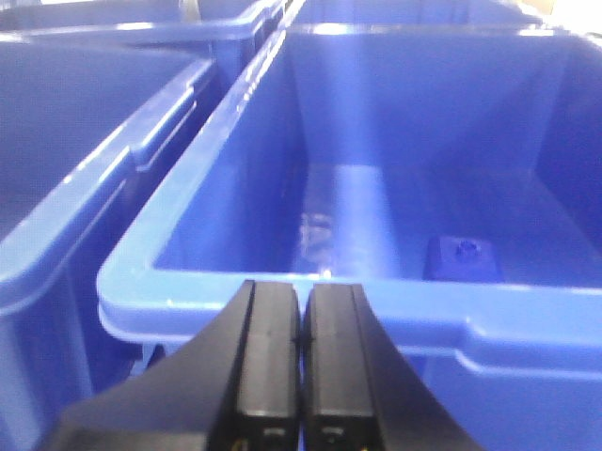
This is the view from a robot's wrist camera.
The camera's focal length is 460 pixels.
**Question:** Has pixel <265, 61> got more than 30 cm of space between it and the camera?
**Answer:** Yes

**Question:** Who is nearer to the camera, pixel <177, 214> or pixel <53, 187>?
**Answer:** Pixel <177, 214>

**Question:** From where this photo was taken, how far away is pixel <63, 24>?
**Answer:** Approx. 78.0 cm

